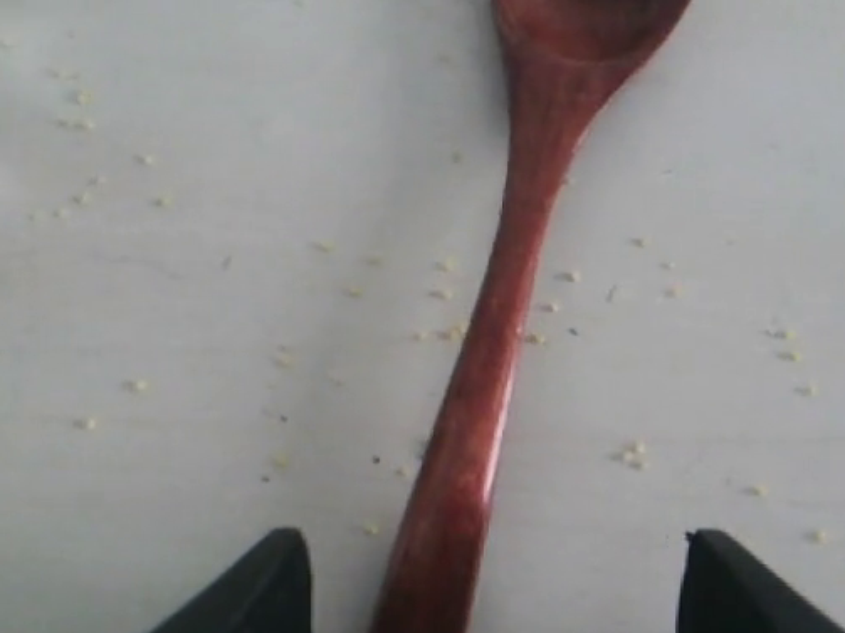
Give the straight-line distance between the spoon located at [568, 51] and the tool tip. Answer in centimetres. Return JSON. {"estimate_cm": 10.7}
